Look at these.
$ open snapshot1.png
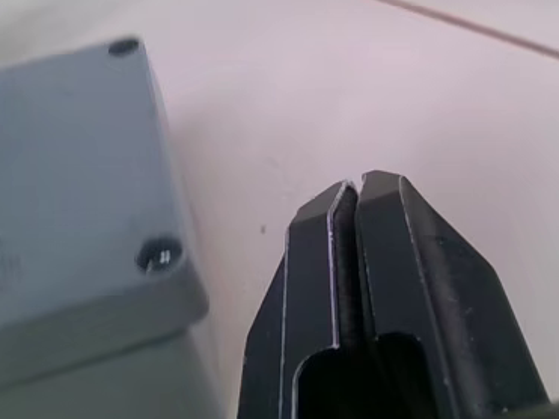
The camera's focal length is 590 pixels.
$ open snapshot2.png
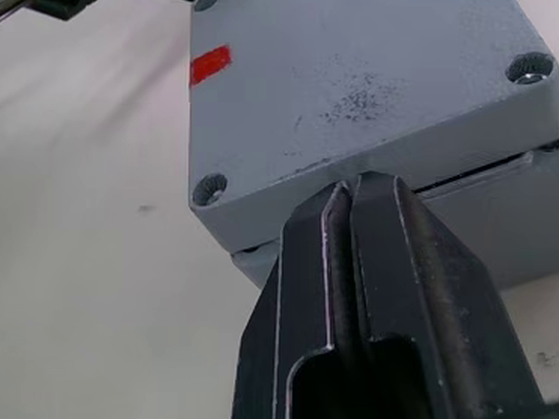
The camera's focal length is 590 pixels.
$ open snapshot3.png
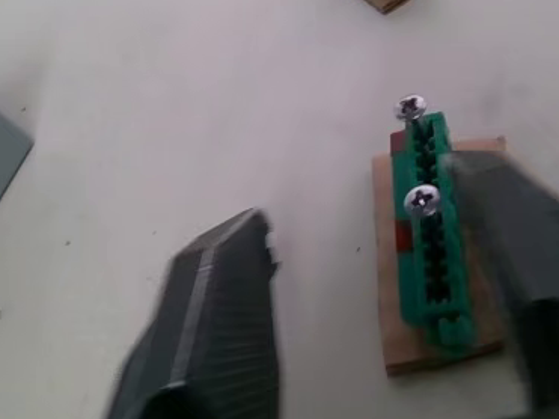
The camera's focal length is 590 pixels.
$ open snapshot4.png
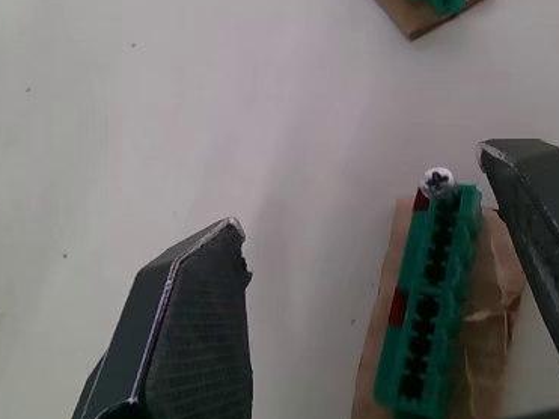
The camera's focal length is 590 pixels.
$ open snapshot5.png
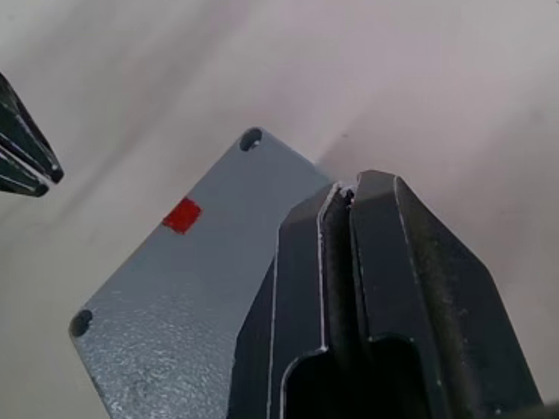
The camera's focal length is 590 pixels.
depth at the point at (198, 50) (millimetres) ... 284
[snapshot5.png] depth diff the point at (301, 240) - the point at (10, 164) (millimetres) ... -80
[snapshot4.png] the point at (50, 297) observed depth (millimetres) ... 142
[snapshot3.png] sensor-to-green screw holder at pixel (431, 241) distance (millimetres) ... 109
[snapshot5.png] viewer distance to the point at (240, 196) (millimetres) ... 145
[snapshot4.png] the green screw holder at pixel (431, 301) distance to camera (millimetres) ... 105
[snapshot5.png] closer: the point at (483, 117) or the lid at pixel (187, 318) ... lid at pixel (187, 318)
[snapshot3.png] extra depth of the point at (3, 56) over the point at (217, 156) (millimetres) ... 48
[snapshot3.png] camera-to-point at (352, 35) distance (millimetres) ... 162
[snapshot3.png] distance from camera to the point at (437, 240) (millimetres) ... 109
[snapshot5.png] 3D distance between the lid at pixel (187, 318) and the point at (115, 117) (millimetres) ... 168
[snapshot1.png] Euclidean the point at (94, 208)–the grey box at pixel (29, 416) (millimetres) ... 40
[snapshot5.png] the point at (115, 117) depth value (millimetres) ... 276
